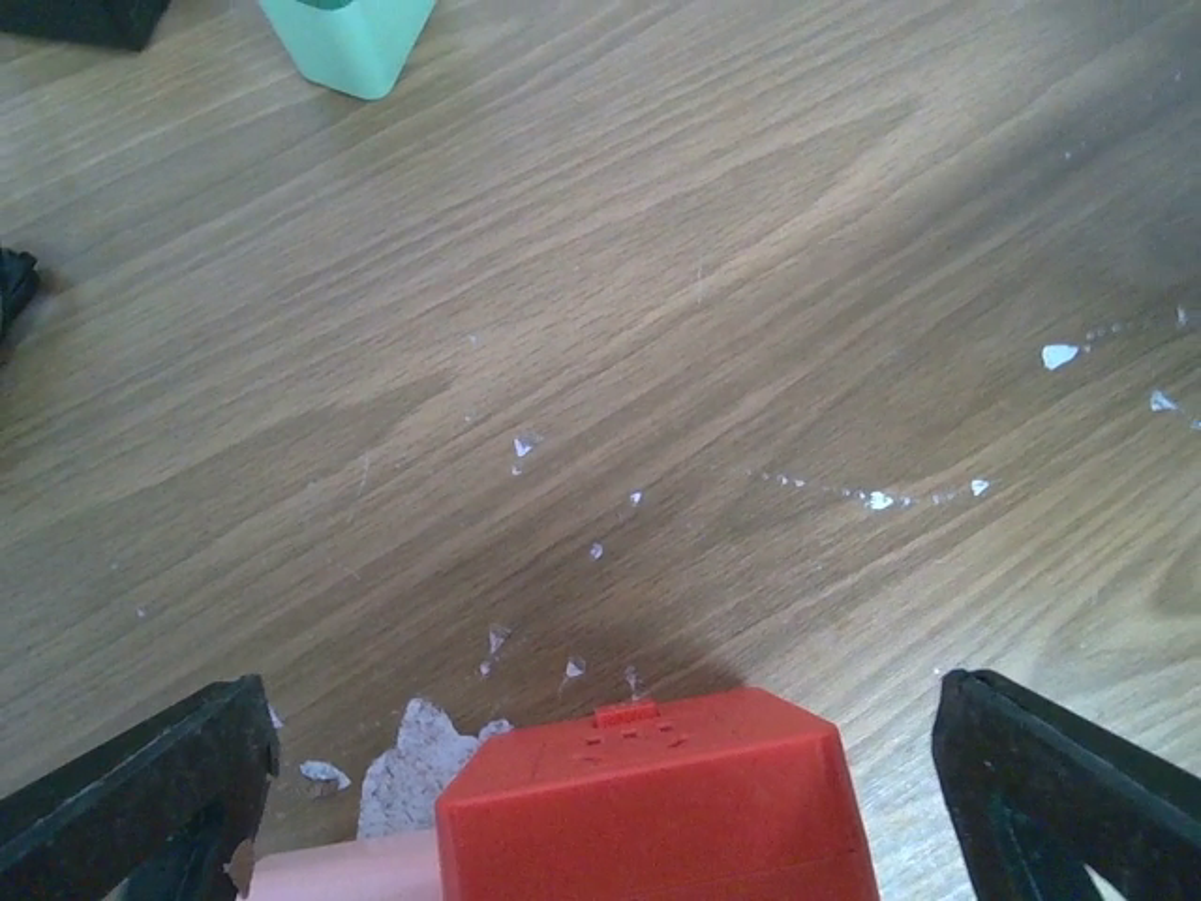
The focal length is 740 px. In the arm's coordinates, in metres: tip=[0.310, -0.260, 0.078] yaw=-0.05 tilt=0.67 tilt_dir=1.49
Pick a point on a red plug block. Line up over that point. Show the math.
Red plug block: pixel (648, 808)
Going straight down, the gripper lands at: (597, 685)
Offset right in the image ≈ 0.007 m
Offset up in the image ≈ -0.012 m
Image right, in the arm's axes = (cos(yaw), sin(yaw)) = (cos(-0.05), sin(-0.05)) = (0.999, -0.050)
Image up, in the arm's axes = (-sin(yaw), cos(yaw)) = (0.050, 0.999)
Move = offset right × image right + offset up × image up = 0.007 × (0.999, -0.050) + (-0.012) × (0.050, 0.999) = (0.006, -0.012) m
Goal = tip + move = (0.310, -0.260) + (0.006, -0.012) = (0.316, -0.272) m
Distance to move = √(0.006² + (-0.012)²) = 0.013 m
Lined up before the move (within 0.02 m)? 0.013 < 0.02, so yes
